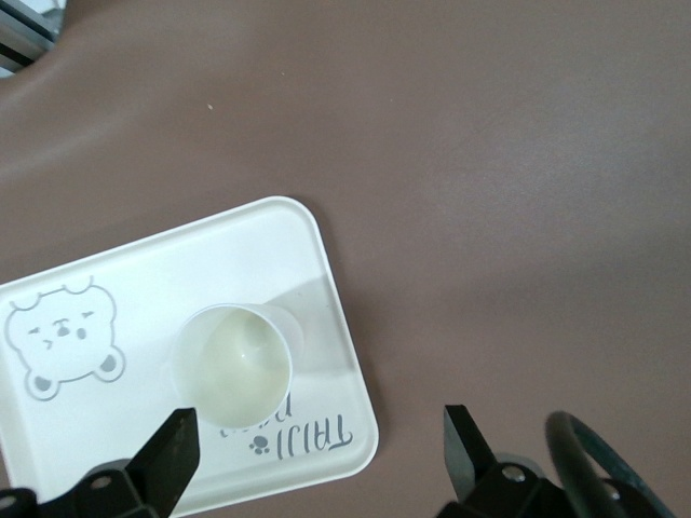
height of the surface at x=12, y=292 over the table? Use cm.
0.0
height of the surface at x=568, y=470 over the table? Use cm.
21.9
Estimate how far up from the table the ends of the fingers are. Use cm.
16.2
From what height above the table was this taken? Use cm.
32.3
